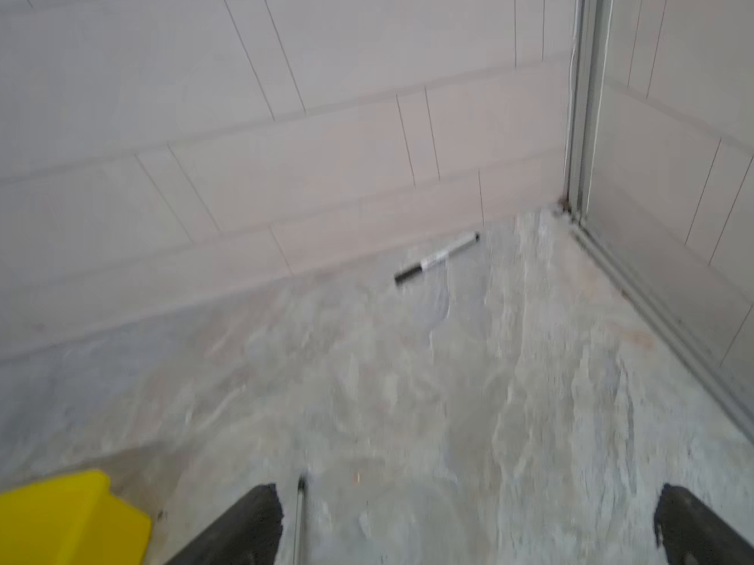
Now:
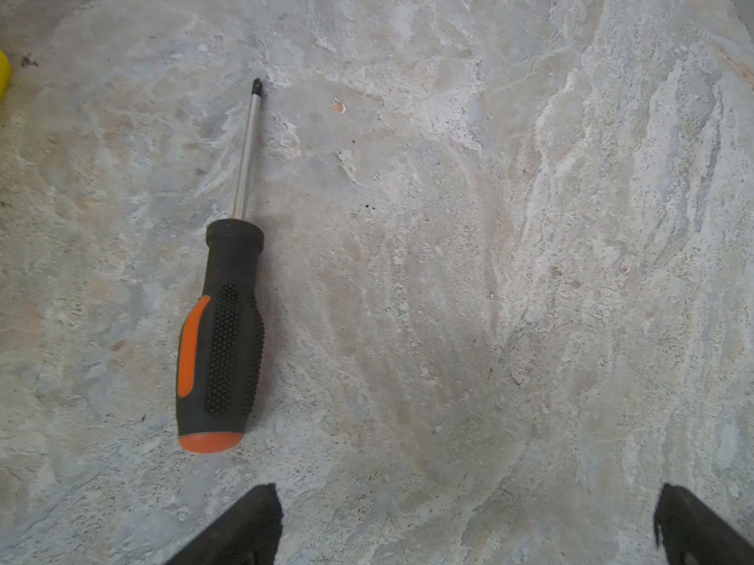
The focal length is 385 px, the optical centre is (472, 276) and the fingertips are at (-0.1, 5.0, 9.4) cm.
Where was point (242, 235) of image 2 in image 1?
out of view
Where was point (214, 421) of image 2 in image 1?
out of view
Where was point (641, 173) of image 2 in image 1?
[577, 455]
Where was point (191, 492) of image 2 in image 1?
out of view
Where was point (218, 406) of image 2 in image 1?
out of view
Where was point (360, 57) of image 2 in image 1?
[365, 430]
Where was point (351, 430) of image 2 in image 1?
out of view
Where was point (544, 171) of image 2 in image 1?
[505, 481]
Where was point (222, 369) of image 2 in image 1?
out of view
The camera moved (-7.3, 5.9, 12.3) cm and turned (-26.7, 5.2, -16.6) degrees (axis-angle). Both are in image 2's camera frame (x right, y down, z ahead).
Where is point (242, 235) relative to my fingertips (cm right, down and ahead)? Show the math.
In image 1: out of view, so can't triangulate
Depth ≈ 17.9 cm
Right of the camera = (x - centre x) · depth / focal length = (242 - 472) · 17.9 / 385 = -10.7 cm
Down from the camera = (y - centre y) · depth / focal length = (235 - 276) · 17.9 / 385 = -1.9 cm
From the fingertips = (right, down, depth) - fingertips = (-10.7, -1.9, 17.9) - (-0.1, 5.0, 9.4) = (-10.6, -6.9, 8.5) cm
Between the fingers? no
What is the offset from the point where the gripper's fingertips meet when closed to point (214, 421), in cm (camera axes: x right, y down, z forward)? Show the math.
In image 1: out of view, so can't triangulate
Depth ≈ 14.6 cm
Right of the camera ≈ -9.8 cm
Down from the camera ≈ 5.1 cm
From the fingertips = (right, down, depth) - fingertips = (-9.8, 5.1, 14.6) - (-0.1, 5.0, 9.4) = (-9.7, 0.1, 5.2) cm
Between the fingers? no
